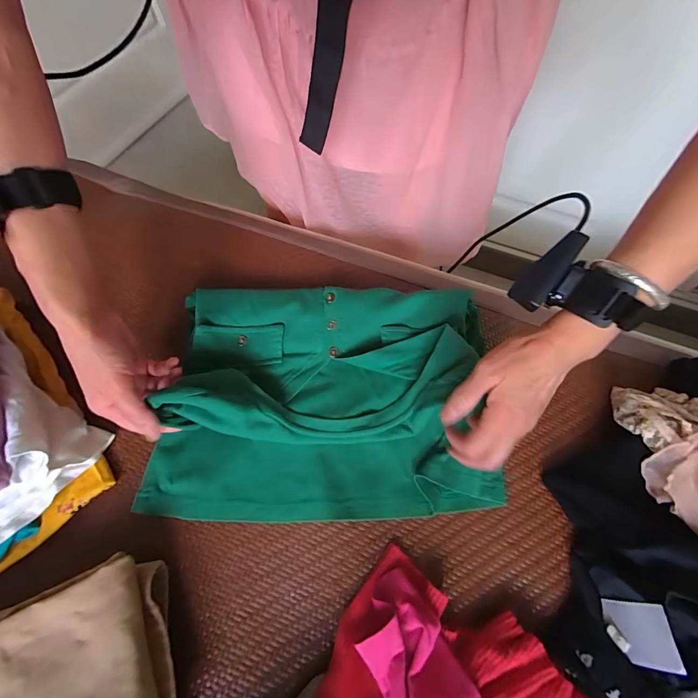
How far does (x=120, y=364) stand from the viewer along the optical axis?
0.290m

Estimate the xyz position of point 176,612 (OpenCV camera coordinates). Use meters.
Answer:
(-0.151, 0.230, 0.307)

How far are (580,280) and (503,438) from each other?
142mm

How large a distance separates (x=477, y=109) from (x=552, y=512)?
449 mm

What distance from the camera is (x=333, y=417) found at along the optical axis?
1.219ft

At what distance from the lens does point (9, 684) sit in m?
0.244

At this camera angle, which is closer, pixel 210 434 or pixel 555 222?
pixel 210 434

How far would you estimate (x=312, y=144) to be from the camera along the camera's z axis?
1.427ft

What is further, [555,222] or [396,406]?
[555,222]

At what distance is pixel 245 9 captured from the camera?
33.9 cm

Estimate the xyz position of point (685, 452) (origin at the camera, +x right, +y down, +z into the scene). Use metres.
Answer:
(0.308, 0.094, 0.321)

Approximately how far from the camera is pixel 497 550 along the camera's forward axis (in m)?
0.340

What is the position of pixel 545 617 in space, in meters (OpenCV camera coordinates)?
(0.179, 0.244, 0.319)

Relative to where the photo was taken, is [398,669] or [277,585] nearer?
[398,669]

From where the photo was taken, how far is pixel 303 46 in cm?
38.2

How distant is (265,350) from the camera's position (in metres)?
0.392

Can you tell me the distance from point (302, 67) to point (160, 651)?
0.578m

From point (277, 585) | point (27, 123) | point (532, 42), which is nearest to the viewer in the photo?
point (27, 123)

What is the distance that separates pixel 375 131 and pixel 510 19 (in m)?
0.171

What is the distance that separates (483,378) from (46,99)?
0.408 meters

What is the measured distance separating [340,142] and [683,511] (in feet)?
1.773

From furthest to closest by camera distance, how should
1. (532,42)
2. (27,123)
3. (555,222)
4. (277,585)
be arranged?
1. (555,222)
2. (532,42)
3. (277,585)
4. (27,123)

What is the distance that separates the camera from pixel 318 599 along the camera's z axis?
0.322 m
